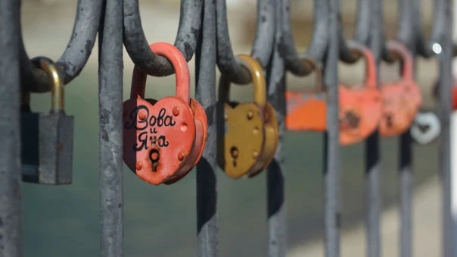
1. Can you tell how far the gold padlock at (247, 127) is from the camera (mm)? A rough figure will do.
834 mm.
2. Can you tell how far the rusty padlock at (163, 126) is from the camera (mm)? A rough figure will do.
752 mm.
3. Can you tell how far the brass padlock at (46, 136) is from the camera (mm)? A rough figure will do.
690 mm.
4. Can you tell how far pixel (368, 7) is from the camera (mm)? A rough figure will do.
1017 mm.
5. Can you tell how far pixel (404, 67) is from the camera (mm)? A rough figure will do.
1089 mm.
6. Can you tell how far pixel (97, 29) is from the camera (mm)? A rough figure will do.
733 mm.
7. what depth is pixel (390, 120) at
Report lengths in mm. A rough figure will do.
1054 mm.
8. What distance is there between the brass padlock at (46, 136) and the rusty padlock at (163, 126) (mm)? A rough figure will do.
87 mm.
